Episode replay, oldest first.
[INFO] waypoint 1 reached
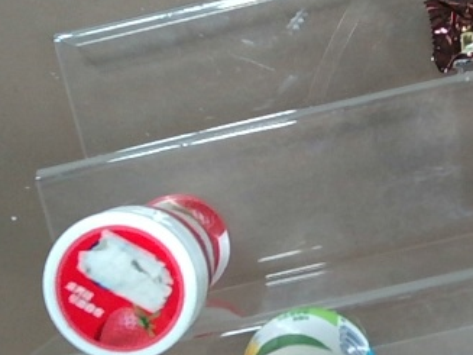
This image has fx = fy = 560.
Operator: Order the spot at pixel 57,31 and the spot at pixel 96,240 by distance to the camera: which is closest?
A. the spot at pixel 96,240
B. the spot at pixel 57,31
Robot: A
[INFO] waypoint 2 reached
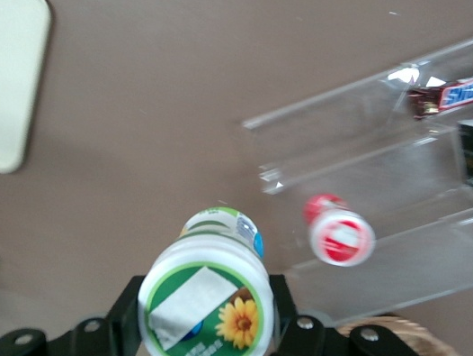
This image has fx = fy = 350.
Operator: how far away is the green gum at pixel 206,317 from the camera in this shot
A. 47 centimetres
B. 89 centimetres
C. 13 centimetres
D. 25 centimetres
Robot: C
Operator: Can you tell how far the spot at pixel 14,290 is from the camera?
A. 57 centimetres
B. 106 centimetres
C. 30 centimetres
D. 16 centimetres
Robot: A
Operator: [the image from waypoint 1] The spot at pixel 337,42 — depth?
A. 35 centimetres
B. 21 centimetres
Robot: A
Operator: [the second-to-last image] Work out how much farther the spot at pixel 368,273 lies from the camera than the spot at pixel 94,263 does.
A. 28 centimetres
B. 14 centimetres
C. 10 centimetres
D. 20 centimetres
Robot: B
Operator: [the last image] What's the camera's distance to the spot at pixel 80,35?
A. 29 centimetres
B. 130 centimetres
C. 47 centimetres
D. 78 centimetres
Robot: C
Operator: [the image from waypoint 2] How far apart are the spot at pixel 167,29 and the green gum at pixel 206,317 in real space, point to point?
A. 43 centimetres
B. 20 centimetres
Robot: A
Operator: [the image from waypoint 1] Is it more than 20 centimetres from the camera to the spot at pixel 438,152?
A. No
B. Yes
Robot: B
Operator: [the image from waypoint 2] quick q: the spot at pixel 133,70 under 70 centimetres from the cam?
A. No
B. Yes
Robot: B
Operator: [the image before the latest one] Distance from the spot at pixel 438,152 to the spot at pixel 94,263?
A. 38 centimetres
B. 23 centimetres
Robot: B
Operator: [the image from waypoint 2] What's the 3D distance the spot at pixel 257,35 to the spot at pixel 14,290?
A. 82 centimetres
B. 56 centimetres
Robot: B
